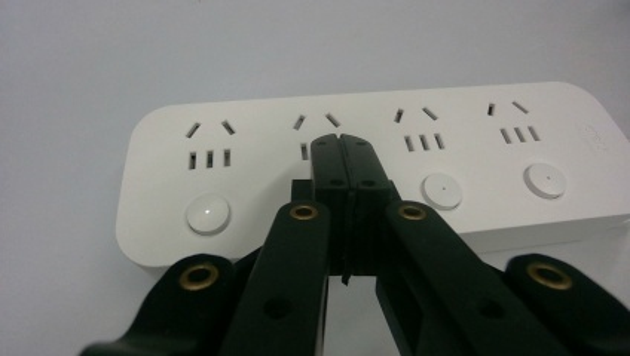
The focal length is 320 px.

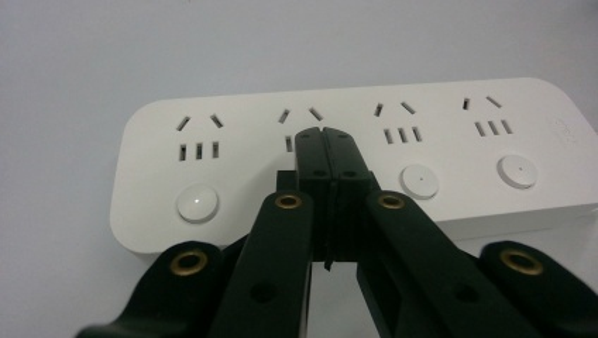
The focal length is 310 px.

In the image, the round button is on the left.
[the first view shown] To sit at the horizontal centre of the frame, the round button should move right.
